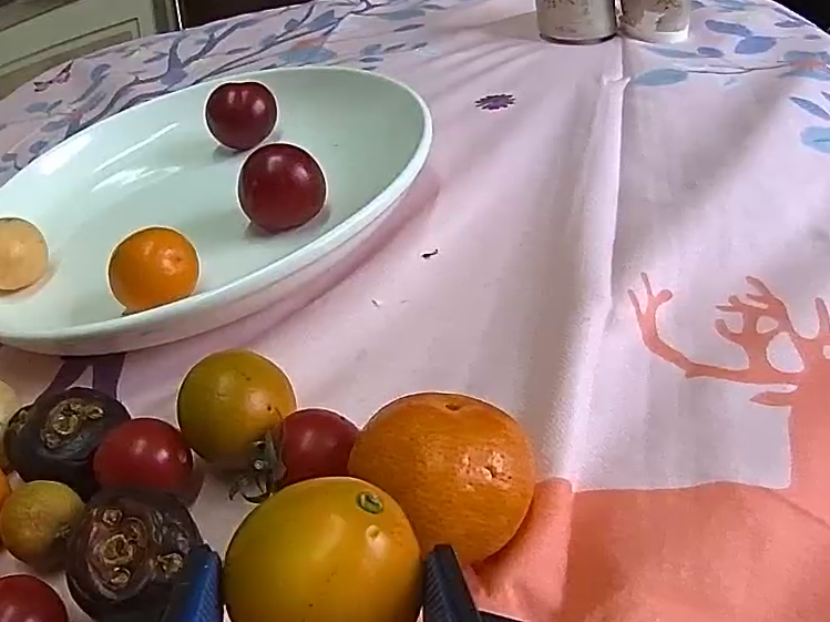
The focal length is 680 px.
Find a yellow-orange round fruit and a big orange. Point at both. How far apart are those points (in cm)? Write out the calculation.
Yellow-orange round fruit: at (325, 578), depth ≈ 11.1 cm
Big orange: at (444, 459), depth ≈ 15.6 cm
Gap in the image plane ≈ 3.2 cm
Depth gap = 15.6 − 11.1 = 4.5 cm
Total distance = √(gap in the image plane² + depth gap²) = √(3.2² + 4.5²) = 5.5 cm
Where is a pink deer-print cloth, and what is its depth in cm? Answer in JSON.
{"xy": [819, 523], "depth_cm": 14.7}
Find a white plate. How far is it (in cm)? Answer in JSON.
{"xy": [154, 335], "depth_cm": 24.2}
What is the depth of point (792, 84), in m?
0.307
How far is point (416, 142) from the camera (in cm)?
29.4
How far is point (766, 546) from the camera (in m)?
0.147
